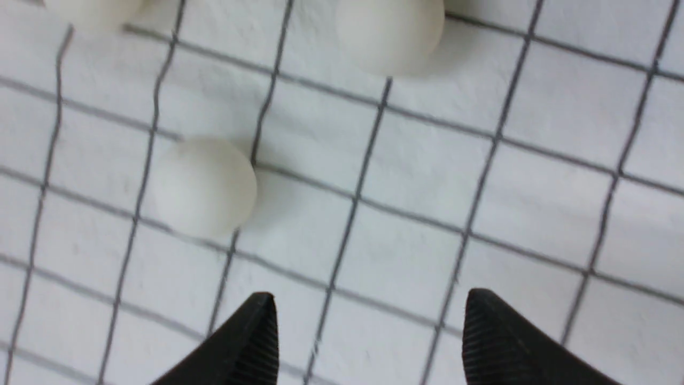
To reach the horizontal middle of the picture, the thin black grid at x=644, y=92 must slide left.
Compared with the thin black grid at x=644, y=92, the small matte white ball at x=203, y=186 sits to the left in the photo.
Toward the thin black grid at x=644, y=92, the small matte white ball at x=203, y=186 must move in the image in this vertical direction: up.
